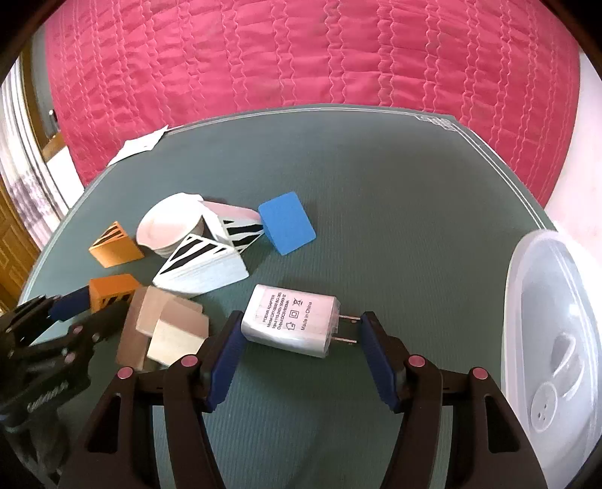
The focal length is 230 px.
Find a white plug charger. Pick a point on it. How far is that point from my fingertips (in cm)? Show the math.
Where the fingertips would meet: pixel (303, 318), depth ~ 12.9 cm
White plug charger: pixel (297, 321), depth ~ 10.6 cm
Ahead = object depth - fingertip depth = 10.6 - 12.9 = -2.3 cm
Right of the fingertips ~ -0.3 cm
Down from the fingertips ~ -0.5 cm
Straight-line distance = sqrt(ahead**2 + right**2 + down**2) = sqrt((-2.3)**2 + (-0.3)**2 + (-0.5)**2) = 2.4 cm
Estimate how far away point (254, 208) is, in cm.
19.7
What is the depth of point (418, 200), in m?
0.191
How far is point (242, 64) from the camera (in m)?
0.338
